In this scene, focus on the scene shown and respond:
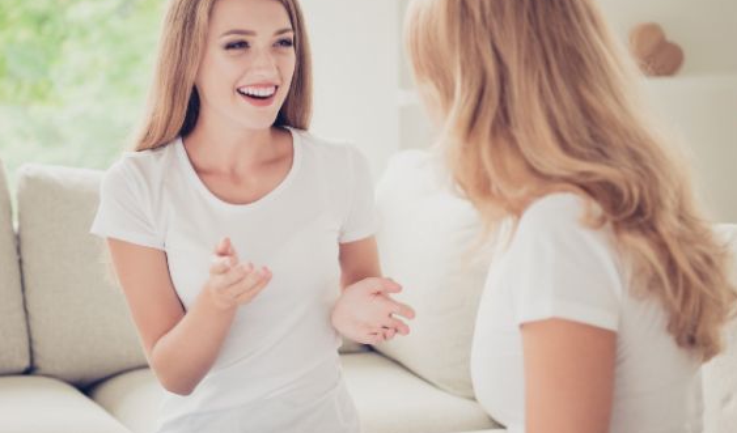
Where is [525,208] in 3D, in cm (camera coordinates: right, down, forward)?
(15, -1, 130)

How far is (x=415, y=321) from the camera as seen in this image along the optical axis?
9.41 ft

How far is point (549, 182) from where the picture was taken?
1283 mm

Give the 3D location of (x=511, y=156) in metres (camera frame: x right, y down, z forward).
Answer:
(0.14, -0.06, 1.31)

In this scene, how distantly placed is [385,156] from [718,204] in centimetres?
119

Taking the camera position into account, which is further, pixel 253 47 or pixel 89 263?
pixel 89 263

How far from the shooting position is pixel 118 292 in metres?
3.11

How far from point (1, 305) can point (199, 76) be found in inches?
49.1

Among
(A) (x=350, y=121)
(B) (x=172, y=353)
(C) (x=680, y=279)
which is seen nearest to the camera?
(C) (x=680, y=279)

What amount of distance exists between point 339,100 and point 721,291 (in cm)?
252

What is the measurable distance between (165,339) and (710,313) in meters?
0.81

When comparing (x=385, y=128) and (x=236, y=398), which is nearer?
(x=236, y=398)

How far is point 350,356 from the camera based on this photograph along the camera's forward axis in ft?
10.4

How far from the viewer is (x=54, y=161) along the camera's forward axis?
3.92 meters

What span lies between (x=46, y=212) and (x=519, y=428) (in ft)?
6.48

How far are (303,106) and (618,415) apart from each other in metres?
0.95

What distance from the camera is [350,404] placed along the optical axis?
78.2 inches

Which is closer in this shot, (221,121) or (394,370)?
(221,121)

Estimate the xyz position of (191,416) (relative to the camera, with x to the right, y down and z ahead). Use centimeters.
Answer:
(-25, 28, 190)

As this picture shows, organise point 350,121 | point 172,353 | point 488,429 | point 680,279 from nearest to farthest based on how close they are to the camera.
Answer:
point 680,279 < point 172,353 < point 488,429 < point 350,121

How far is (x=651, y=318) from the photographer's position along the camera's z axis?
128 cm

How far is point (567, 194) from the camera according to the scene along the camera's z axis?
1.28 meters

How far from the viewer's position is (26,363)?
3.05 metres
